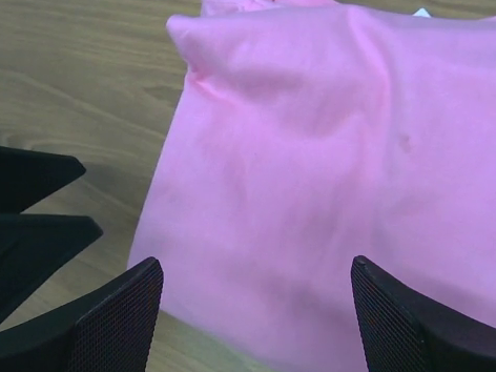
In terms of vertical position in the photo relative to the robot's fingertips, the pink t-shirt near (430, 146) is further up.
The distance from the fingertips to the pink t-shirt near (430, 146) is 106 mm.
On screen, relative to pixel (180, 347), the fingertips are higher.
